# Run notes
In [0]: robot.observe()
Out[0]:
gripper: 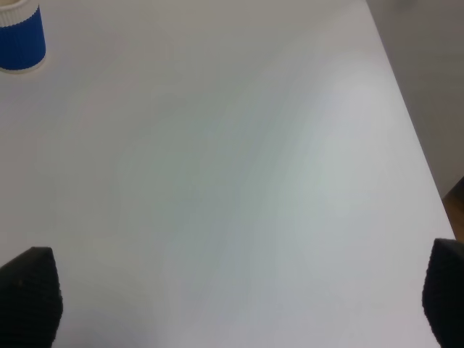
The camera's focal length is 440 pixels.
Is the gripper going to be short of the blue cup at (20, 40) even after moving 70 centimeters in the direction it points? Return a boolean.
false
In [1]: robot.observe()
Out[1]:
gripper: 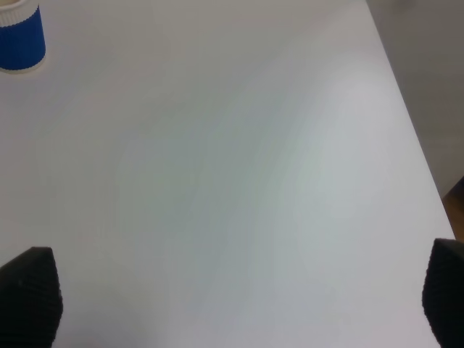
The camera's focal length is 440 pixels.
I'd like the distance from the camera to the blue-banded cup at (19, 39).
around 38.0 centimeters
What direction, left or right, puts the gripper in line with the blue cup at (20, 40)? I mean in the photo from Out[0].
left
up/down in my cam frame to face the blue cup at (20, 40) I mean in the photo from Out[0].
up
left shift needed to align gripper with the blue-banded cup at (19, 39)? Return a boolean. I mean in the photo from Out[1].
true
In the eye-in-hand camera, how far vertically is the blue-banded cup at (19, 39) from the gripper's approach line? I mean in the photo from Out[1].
up 3.8 centimeters
